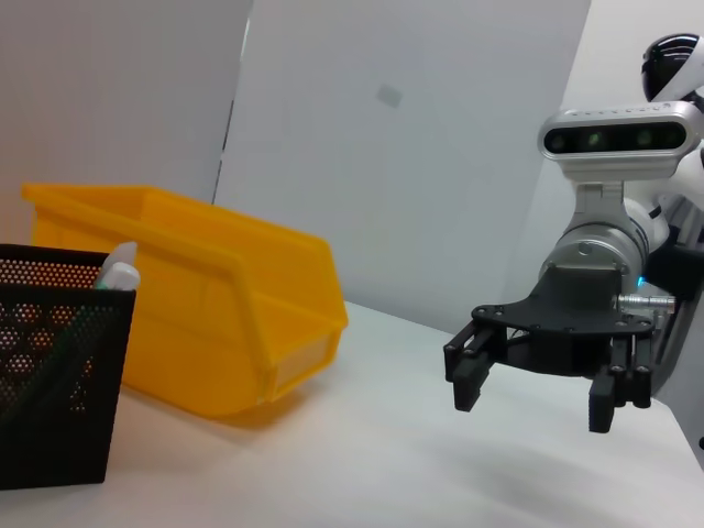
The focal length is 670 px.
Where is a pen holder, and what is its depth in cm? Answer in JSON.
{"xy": [51, 386], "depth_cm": 33.7}
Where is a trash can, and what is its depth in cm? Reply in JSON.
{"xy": [220, 320], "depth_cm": 43.5}
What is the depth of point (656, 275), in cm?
189.7
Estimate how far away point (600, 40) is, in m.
2.372
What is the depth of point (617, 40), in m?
2.360
